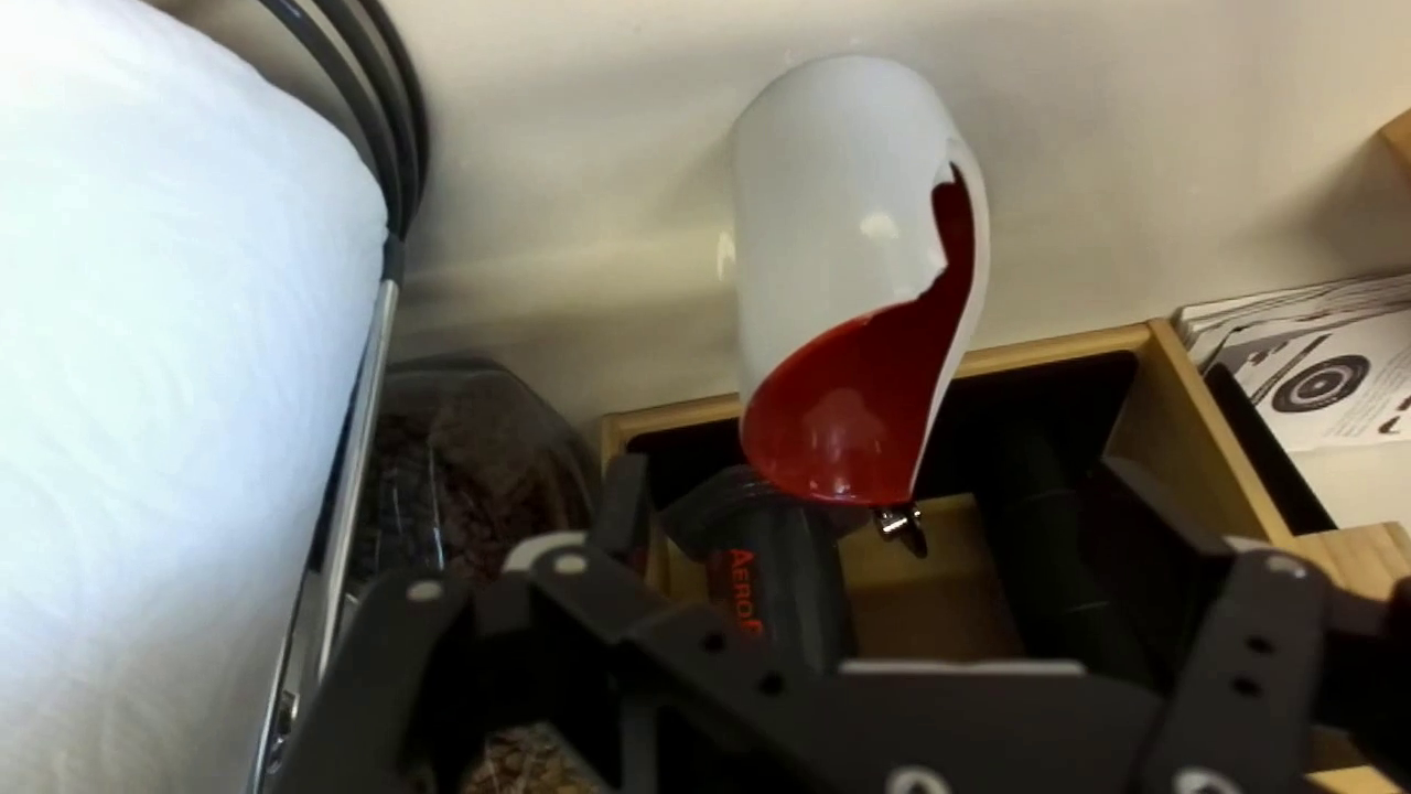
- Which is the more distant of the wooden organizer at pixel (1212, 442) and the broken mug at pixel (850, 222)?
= wooden organizer
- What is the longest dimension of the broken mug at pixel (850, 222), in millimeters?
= 132
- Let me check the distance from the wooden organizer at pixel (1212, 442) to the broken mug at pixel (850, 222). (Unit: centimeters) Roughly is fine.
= 22
